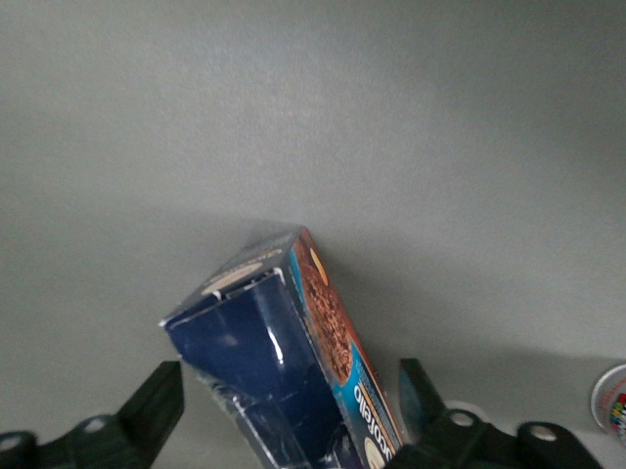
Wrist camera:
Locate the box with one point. column 284, row 362
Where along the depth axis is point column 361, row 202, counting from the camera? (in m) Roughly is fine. About 0.24 m
